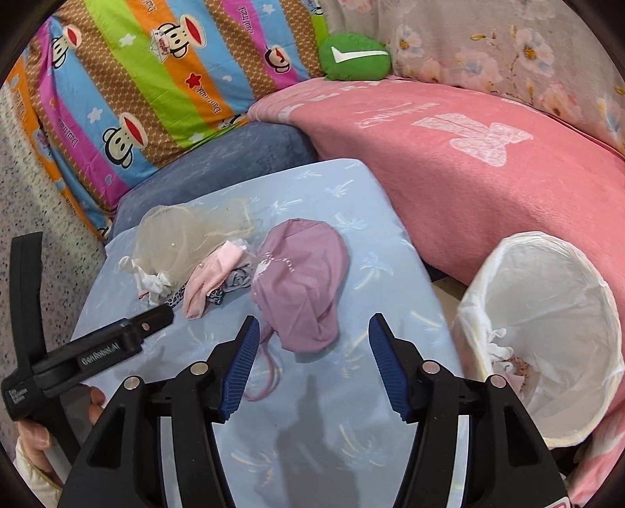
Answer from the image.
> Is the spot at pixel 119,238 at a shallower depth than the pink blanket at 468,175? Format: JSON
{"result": false}
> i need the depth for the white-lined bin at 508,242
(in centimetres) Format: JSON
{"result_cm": 21.0}
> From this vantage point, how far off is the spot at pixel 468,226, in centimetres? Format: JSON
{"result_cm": 33.1}
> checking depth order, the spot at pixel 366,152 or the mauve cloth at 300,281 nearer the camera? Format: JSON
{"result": "mauve cloth at 300,281"}
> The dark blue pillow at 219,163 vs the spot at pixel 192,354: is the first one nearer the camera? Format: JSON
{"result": false}
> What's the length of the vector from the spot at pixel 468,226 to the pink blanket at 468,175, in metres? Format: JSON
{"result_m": 0.084}
